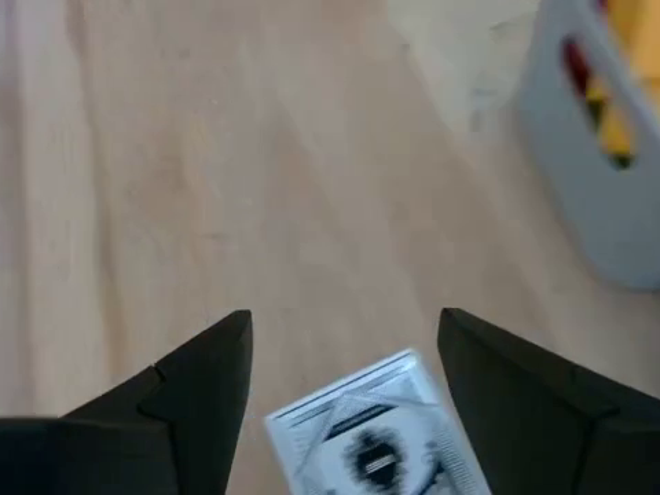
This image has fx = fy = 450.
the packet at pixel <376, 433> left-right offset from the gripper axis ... 0.7 in to the right
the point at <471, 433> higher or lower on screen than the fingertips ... lower
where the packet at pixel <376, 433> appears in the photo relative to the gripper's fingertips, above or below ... below
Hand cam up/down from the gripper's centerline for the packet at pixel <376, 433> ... down
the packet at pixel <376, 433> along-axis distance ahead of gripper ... 1.4 in
